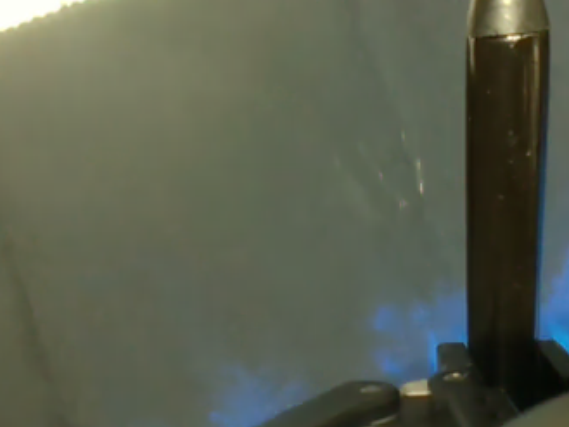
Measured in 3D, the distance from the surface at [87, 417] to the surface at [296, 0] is 25.8cm.
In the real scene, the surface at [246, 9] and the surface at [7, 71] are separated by 14.2cm, point to point.
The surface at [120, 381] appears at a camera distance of 44.7cm.
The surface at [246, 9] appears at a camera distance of 44.5cm.
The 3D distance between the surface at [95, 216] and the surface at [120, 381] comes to 9.2cm.
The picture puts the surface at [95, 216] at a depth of 45.4cm.
